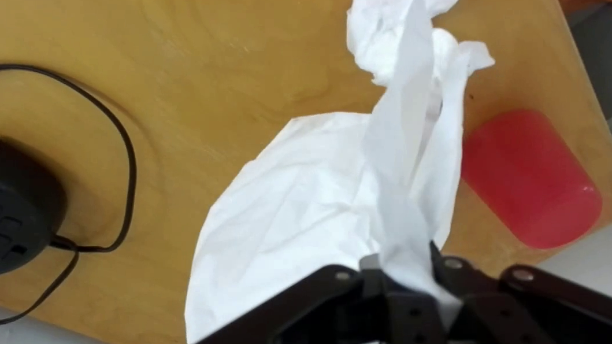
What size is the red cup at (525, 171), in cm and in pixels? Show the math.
True size ≈ 10.3 cm
Edges: (482, 124), (583, 235)
Size in the image = √((583 - 482)² + (235 - 124)²) = 150 px
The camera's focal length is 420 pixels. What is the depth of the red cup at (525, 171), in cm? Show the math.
Distance = focal length × true size / size in the image = 420 × 10.3 / 150 = 28.8 cm
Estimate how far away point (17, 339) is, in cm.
37.1
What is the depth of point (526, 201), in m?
0.284
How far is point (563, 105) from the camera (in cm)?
32.1
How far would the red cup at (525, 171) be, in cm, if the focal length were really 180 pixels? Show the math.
Distance = focal length × true size / size in the image = 180 × 10.3 / 150 = 12.4 cm
